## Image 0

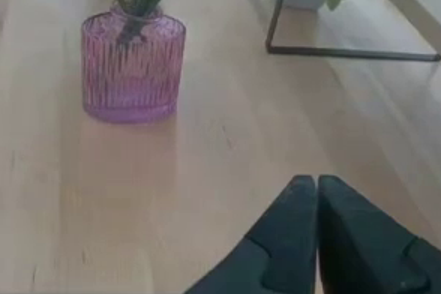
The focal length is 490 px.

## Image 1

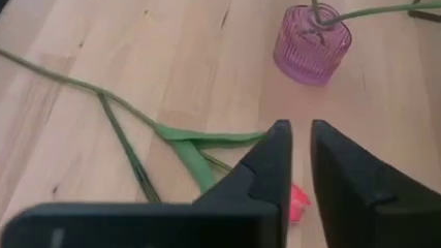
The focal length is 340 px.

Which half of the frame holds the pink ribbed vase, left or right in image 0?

Left.

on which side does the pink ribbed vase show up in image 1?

Right.

